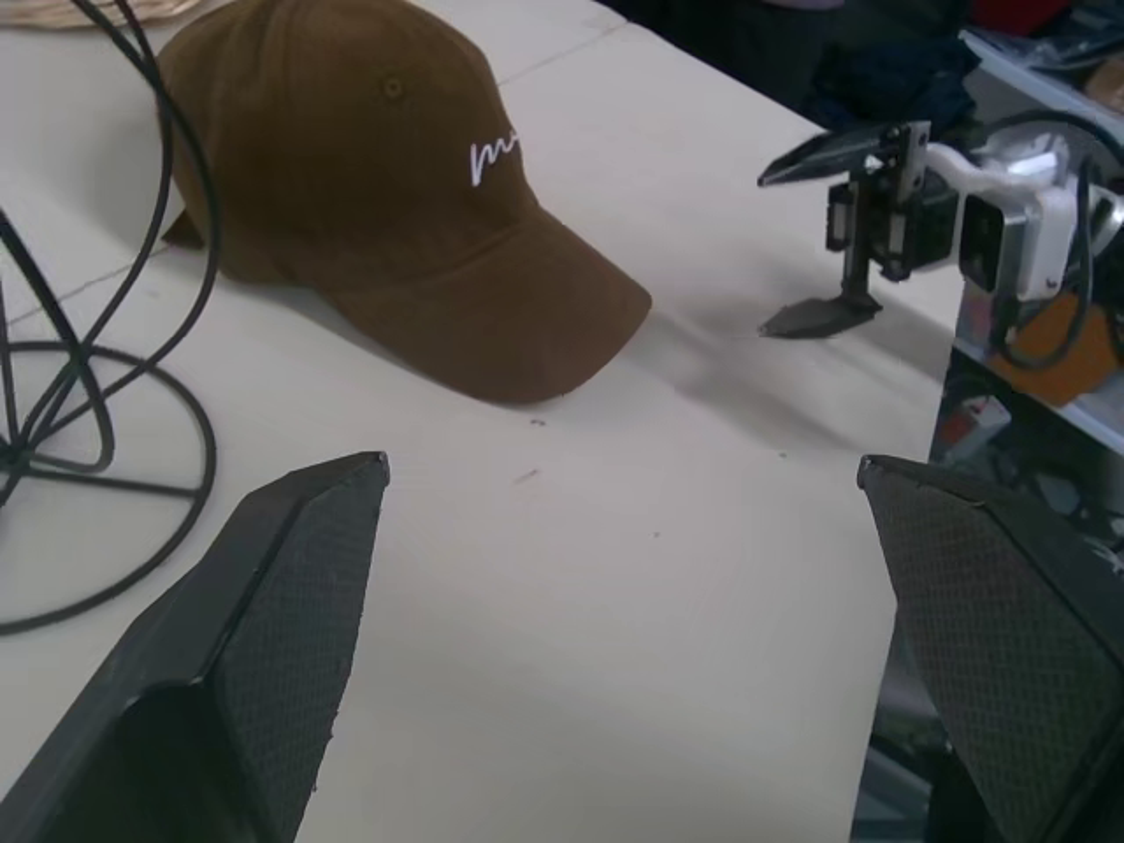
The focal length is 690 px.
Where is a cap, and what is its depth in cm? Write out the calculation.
Pixel: (387, 194)
Edge pixels: (158, 57), (650, 307)
Span in pixels = sqrt((650 - 158)**2 + (307 - 57)**2) = 552 px
Actual span ~ 25.5 cm
Depth = focal length * actual span / span in pixels = 690 * 25.5 / 552 = 31.9 cm
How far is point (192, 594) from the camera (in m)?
0.063
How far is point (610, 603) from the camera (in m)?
0.279
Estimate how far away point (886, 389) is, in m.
0.426
